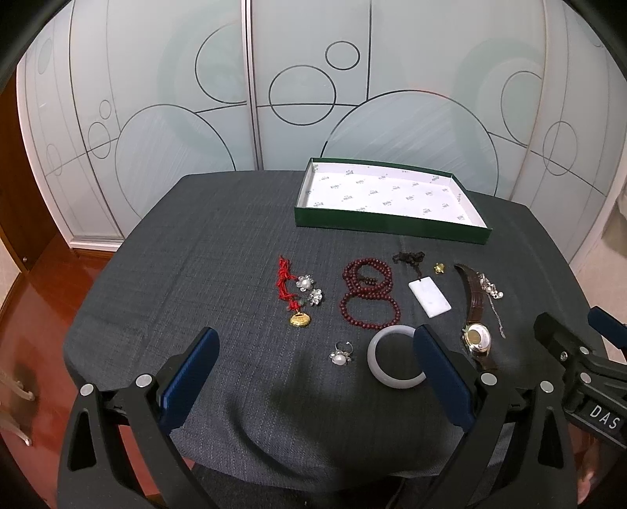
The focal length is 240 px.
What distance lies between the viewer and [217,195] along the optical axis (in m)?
0.45

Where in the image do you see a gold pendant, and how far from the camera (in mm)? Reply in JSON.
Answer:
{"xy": [299, 320], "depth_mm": 248}

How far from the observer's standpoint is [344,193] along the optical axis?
44.1 cm

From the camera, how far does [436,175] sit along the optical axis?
0.48m

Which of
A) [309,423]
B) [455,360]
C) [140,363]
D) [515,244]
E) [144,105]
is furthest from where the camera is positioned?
[144,105]

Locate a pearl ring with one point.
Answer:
(340,354)

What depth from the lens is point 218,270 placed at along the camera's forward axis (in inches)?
12.00

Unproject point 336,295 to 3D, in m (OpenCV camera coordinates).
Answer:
(0.023, 0.039, 0.278)

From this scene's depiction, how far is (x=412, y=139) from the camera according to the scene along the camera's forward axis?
1.576ft

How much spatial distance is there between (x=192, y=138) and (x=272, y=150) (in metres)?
0.23

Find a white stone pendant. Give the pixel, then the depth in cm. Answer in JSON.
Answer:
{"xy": [429, 300], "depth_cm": 26.6}

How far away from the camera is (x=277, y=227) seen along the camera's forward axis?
0.37 meters

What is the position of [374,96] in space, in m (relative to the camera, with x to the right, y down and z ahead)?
(0.127, -0.358, 0.422)

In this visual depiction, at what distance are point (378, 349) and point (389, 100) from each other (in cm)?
49.3

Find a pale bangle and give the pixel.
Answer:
[395,358]

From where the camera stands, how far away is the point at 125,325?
23.4cm

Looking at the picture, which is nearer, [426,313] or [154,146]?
[426,313]

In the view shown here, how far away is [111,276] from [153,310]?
142mm

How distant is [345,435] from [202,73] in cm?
70.9

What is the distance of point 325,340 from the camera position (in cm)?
23.7

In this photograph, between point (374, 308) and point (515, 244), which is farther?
point (515, 244)
